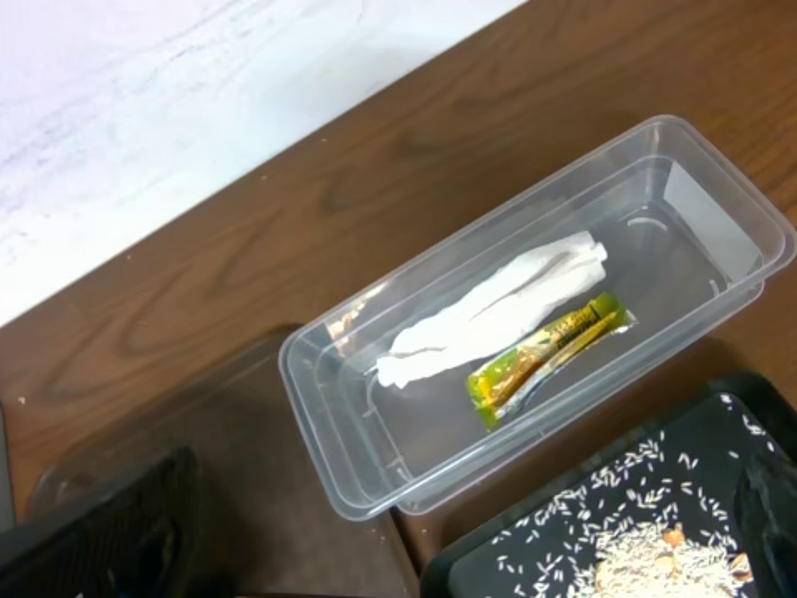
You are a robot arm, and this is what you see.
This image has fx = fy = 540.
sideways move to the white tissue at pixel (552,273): 2.6 inches to the right.
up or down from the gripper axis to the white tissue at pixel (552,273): Down.
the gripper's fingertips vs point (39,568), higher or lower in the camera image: Higher.
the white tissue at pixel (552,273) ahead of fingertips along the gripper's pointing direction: 12.3 inches.
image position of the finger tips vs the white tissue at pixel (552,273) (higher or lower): Lower.
